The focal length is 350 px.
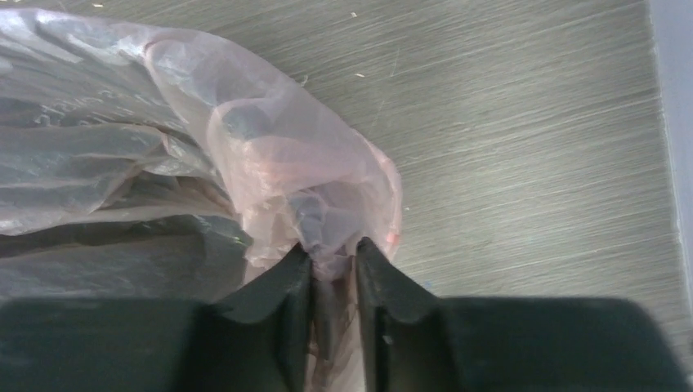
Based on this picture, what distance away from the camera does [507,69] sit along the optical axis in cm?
34.5

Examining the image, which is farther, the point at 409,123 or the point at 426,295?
the point at 409,123

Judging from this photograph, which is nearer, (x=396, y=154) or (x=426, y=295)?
(x=426, y=295)

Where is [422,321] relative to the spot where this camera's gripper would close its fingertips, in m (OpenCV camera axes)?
(0.013, -0.004, -0.107)

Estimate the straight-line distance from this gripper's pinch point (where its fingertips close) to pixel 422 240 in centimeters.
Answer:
24.6

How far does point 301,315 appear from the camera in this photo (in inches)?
3.64

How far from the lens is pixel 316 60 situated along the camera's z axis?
35.7 cm

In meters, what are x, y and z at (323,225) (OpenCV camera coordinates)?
(-0.006, 0.009, 0.121)

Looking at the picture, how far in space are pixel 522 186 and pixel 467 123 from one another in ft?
0.28

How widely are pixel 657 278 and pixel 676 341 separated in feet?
0.25

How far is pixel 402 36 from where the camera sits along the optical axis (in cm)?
34.8

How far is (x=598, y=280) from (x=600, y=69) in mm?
215

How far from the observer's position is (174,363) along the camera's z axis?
31 millimetres

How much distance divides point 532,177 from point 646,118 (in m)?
0.12

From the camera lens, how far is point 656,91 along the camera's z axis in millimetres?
338

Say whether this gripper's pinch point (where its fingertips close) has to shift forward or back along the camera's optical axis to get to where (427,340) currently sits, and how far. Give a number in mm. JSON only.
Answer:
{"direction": "back", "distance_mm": 108}

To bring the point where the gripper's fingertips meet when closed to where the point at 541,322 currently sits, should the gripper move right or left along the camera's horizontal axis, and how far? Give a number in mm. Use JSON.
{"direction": "right", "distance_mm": 22}

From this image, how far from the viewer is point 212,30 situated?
35.9 centimetres

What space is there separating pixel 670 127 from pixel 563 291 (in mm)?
190

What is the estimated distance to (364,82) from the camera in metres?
0.36

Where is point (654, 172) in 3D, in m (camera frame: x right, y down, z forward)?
(0.313, -0.028, 0.349)

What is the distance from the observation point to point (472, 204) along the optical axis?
0.37 m

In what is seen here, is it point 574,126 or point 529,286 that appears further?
point 529,286

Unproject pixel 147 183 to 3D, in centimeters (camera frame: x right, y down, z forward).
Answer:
(-11.5, -1.0, 20.8)

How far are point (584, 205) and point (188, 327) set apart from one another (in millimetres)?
419
